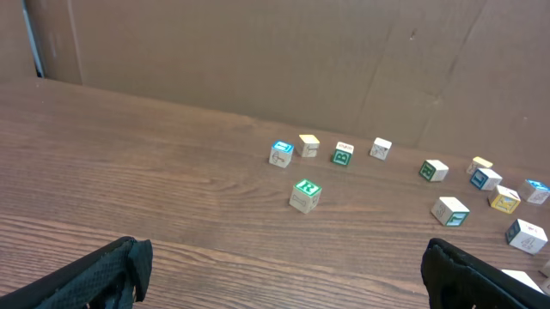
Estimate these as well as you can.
Q: If a detector's box slid from the pale cube at (526, 236) onto the blue-lettered cube at (281, 148) by mistake, did it slide right or left?
[a] right
[b] left
A: b
Q: If someone who confuses left with right were asked to point at the object on the right here, which would they point at, the blue-lettered cube at (281, 148) or the pale cube at (526, 236)?
[a] the blue-lettered cube
[b] the pale cube
A: a
Q: Rotate this image 180 degrees: would the pale cube at (526, 236) then appear higher than the blue-lettered cube at (281, 148)?
[a] no
[b] yes
A: b
